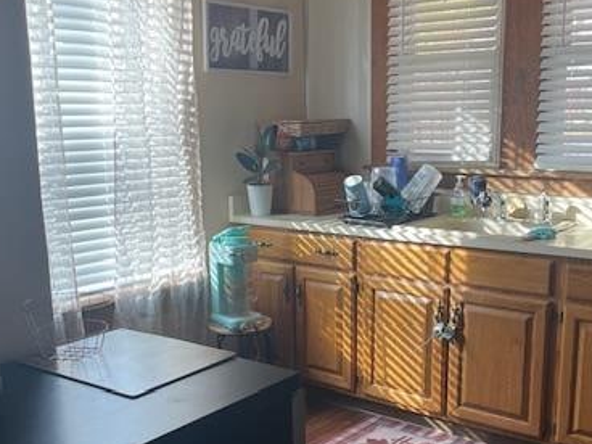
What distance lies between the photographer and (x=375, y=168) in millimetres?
3760

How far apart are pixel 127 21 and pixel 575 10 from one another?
1856mm

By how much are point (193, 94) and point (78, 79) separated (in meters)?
0.59

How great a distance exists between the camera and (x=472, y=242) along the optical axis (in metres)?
2.96

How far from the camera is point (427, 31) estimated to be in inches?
144

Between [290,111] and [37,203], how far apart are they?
2.38 meters

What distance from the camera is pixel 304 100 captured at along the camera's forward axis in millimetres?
4149

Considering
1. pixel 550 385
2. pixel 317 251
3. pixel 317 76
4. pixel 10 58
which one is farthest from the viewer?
pixel 317 76

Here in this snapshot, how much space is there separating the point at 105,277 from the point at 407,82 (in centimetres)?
174

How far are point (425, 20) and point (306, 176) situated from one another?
0.94 m

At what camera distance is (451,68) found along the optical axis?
3.60m

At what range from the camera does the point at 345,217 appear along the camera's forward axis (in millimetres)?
3510

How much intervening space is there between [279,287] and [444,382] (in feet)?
3.01

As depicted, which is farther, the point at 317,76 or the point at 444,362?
the point at 317,76

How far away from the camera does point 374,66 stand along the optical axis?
386 centimetres

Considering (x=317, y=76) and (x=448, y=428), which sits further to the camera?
(x=317, y=76)

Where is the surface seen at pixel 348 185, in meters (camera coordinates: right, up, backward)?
(0.24, 0.16, -3.46)

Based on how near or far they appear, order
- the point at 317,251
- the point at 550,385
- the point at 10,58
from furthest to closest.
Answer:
the point at 317,251, the point at 550,385, the point at 10,58

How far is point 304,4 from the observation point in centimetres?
407

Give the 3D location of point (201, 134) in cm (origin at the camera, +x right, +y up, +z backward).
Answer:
(-44, 41, -355)

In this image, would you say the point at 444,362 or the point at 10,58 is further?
the point at 444,362

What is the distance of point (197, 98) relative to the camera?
3483mm

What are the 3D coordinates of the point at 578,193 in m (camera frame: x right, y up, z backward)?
(1.22, 0.12, -3.25)
